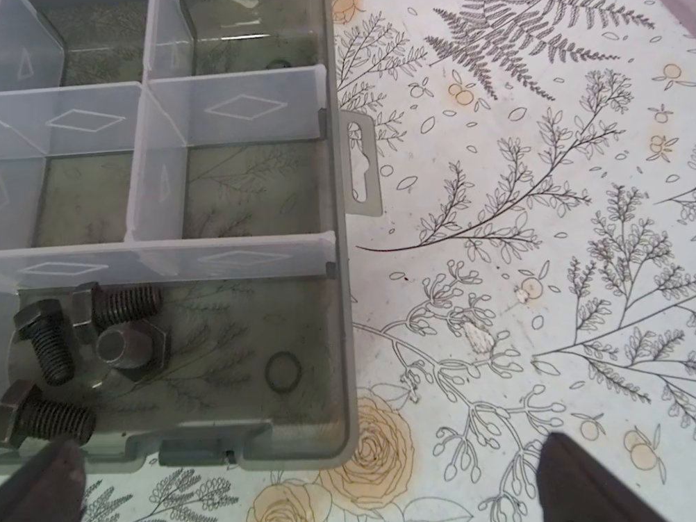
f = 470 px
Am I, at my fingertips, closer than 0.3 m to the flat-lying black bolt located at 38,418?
Yes.

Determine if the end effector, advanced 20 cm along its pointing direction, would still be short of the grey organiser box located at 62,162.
No.

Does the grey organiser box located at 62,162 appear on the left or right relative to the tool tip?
left

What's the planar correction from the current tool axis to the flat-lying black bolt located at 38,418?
Left 0.110 m and down 0.068 m.

